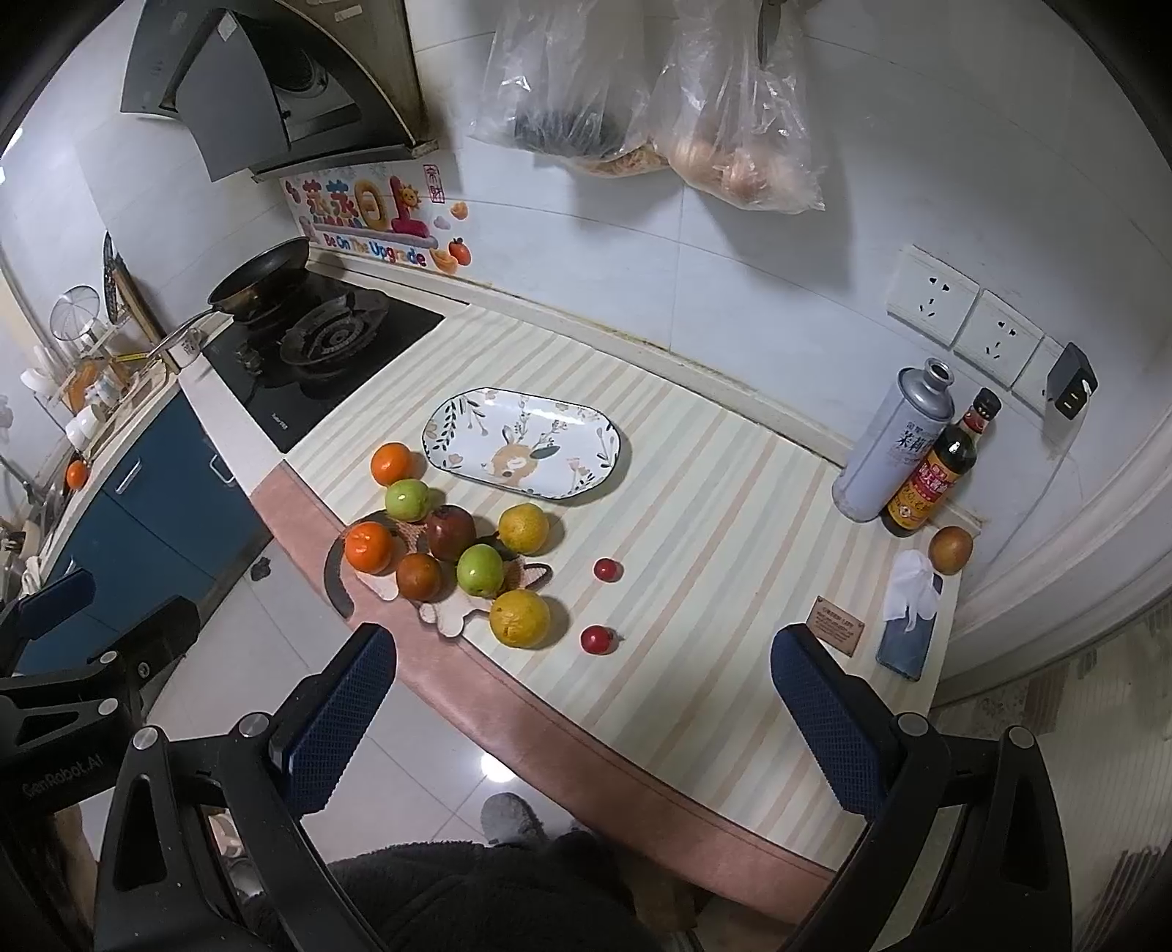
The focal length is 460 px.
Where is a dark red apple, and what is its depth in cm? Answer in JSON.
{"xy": [451, 533], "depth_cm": 49.8}
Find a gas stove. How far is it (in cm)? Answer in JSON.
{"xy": [323, 345], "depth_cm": 78.1}
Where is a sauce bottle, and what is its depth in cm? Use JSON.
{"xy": [938, 469], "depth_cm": 41.2}
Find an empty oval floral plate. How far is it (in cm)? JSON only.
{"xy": [524, 441], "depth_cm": 62.6}
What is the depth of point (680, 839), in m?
0.354
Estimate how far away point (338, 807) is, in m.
0.967
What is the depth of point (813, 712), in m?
0.088
